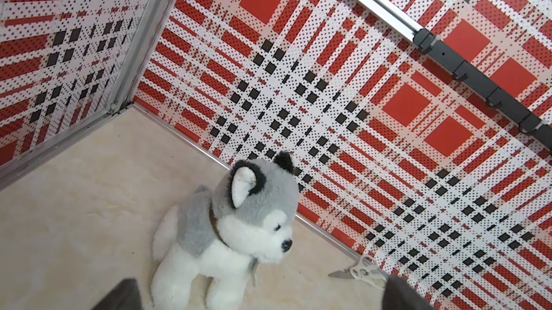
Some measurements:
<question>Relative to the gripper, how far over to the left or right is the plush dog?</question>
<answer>left 3.9 cm</answer>
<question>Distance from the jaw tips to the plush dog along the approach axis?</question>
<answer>20.4 cm</answer>
